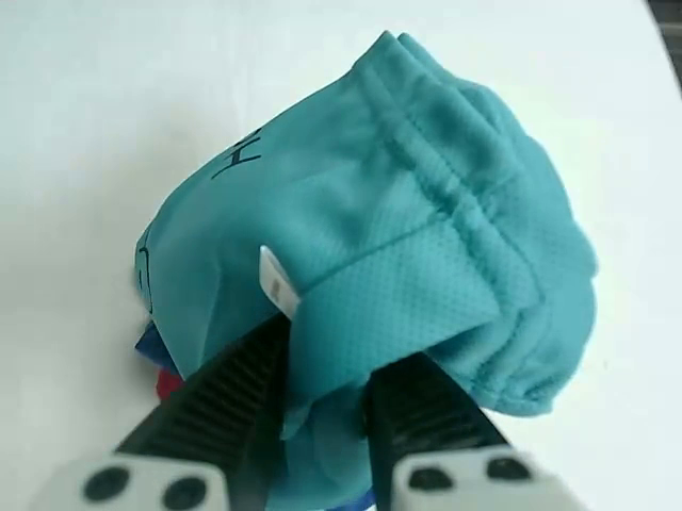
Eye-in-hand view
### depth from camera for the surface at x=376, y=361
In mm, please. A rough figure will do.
100 millimeters

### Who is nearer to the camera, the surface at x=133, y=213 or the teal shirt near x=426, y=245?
the teal shirt near x=426, y=245

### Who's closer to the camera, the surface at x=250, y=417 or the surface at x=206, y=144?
the surface at x=250, y=417

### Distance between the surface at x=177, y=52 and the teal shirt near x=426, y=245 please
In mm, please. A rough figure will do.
319 millimeters

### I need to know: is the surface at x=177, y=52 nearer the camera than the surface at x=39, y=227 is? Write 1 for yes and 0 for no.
0

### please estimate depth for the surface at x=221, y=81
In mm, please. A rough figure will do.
349 millimeters

